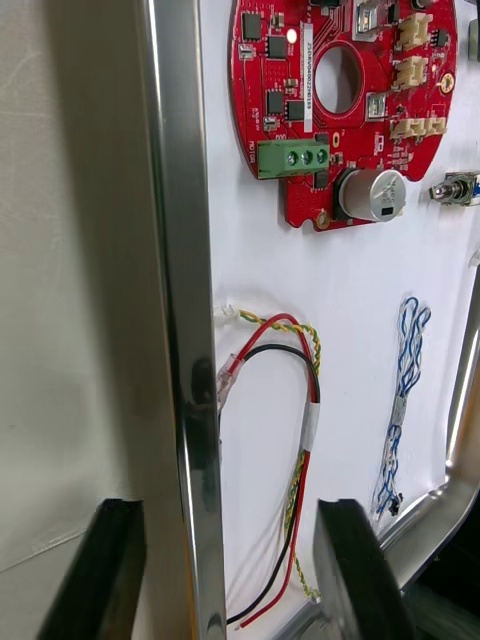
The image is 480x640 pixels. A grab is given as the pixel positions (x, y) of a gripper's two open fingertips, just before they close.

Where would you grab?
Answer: [[347, 247], [367, 135]]

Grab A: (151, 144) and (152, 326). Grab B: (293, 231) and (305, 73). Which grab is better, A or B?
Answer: B

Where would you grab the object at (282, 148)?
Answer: [[291, 99], [291, 210]]

